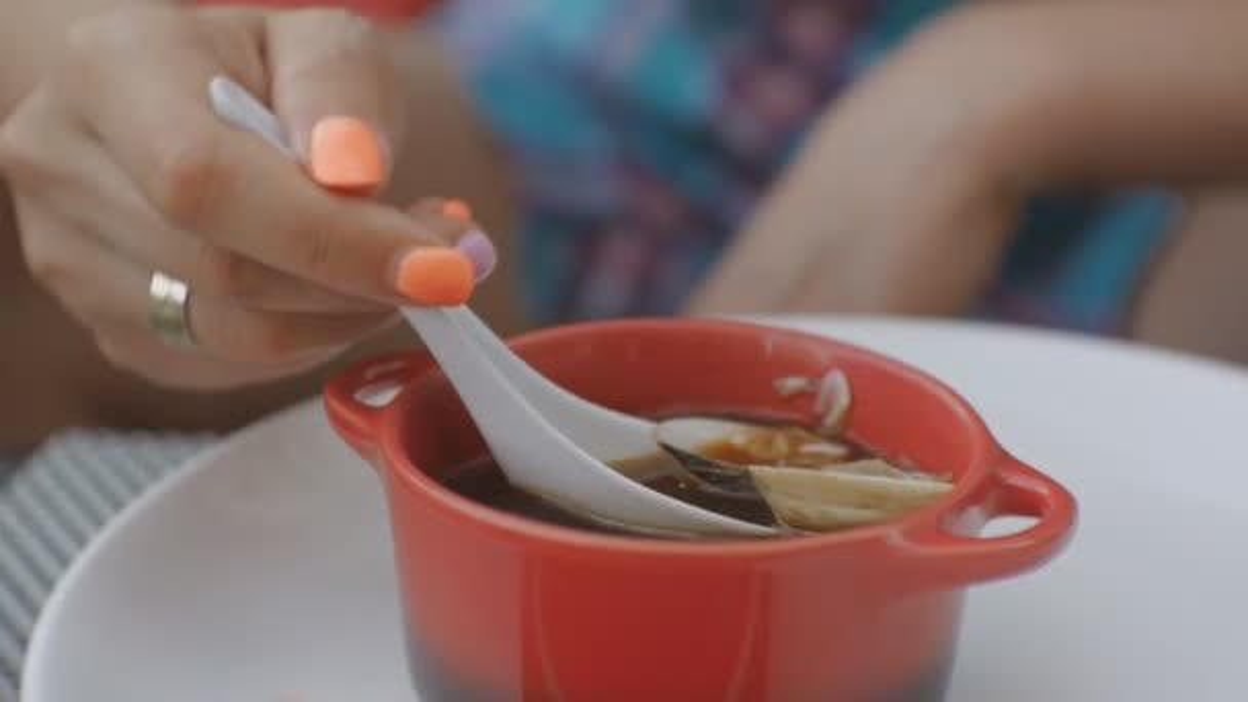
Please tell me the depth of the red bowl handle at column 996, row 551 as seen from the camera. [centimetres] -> about 39.6 cm
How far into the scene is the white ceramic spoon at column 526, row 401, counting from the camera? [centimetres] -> about 44.8 cm
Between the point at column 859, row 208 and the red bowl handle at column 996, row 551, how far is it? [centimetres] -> about 26.3 cm
